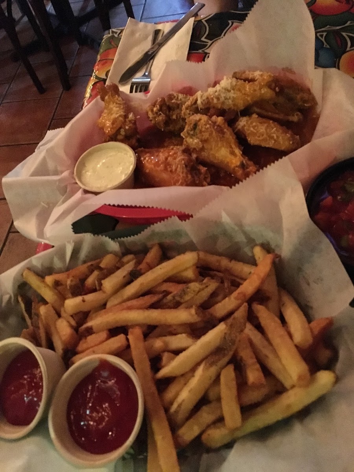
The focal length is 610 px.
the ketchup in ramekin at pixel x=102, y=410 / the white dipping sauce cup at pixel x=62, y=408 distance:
1.1 inches
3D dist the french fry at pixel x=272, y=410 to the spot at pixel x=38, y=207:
10.8 inches
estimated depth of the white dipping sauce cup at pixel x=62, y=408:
15.4 inches
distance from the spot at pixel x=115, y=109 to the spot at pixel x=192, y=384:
11.1 inches
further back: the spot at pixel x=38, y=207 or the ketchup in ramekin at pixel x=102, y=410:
The spot at pixel x=38, y=207
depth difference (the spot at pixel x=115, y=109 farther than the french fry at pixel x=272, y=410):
7.2 inches
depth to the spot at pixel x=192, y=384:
15.4 inches
